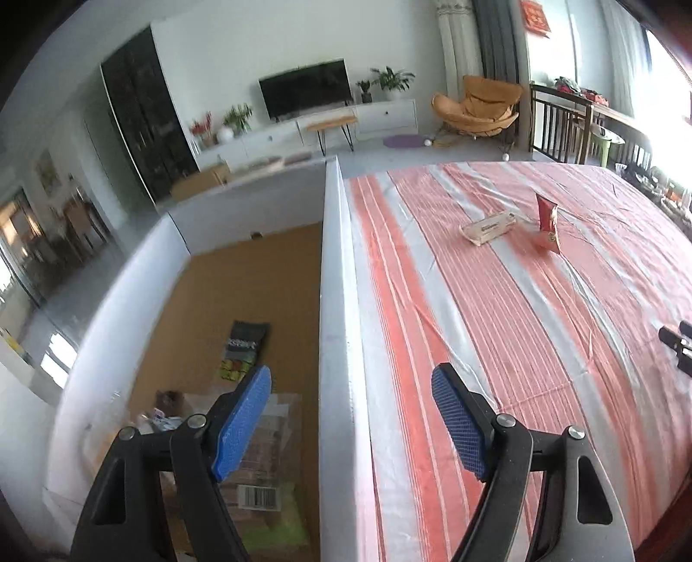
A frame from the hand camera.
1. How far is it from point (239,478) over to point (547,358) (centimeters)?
Approximately 28.6cm
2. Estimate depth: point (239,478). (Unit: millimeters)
Approximately 151mm
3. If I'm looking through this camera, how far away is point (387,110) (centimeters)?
Approximately 217.5cm
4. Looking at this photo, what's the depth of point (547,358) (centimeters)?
Approximately 20.0cm
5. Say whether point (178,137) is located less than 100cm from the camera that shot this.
No
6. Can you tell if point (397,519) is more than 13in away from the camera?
No
